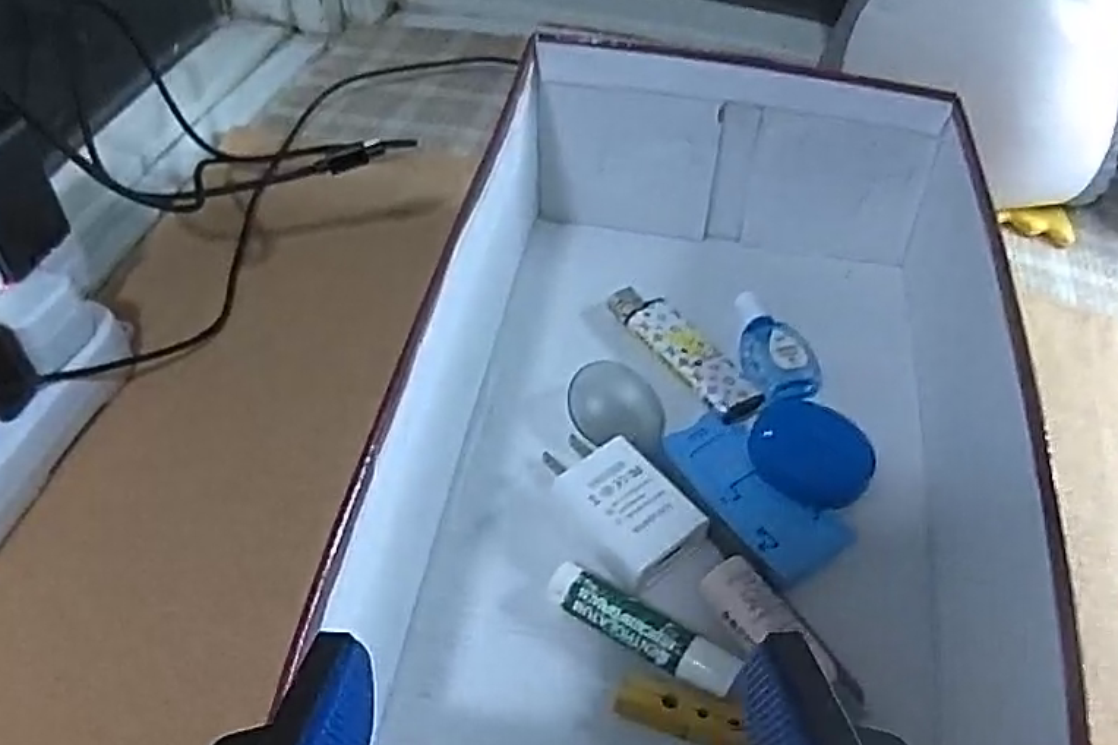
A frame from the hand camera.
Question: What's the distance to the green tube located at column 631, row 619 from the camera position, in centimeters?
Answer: 29.3 cm

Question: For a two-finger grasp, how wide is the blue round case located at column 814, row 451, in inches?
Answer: 2.0 in

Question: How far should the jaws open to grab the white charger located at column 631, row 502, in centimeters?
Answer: 4.8 cm

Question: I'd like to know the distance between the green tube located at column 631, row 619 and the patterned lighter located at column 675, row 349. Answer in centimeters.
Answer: 12.5 cm

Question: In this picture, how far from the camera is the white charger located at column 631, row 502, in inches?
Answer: 12.3 in

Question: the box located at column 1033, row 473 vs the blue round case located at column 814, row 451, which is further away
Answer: The blue round case

